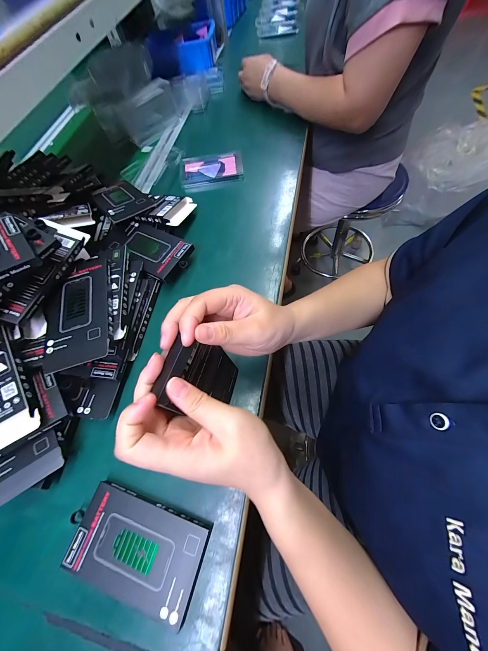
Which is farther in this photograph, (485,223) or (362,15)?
(362,15)

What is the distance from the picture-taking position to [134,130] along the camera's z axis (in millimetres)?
581

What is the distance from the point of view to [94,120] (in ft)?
1.78

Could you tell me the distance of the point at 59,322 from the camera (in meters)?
0.30

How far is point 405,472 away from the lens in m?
0.19

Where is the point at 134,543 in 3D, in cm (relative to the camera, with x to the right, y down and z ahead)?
(-11.0, 21.9, 24.9)

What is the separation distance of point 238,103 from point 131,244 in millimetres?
501

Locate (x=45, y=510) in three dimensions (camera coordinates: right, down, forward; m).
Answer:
(-0.227, 0.211, 0.283)

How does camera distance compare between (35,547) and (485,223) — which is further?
(35,547)

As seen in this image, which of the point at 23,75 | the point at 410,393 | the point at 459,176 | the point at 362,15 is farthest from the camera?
the point at 459,176

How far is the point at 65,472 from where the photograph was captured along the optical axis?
296 mm

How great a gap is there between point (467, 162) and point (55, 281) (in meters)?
1.42

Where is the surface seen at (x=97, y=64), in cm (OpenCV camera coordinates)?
(-35.7, -63.5, 59.9)

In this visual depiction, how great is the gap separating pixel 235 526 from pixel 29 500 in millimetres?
246

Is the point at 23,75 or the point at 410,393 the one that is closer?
the point at 410,393

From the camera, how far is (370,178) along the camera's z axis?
0.64m

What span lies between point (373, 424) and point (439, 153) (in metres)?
1.35

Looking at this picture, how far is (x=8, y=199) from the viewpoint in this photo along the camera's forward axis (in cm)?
37.3

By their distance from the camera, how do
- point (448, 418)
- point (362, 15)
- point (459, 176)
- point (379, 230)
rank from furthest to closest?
1. point (379, 230)
2. point (459, 176)
3. point (362, 15)
4. point (448, 418)

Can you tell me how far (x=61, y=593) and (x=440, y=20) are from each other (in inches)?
33.45

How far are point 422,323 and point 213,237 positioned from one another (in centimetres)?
32.6

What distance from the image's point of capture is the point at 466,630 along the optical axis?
143 mm

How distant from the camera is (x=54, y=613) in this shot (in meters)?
0.24
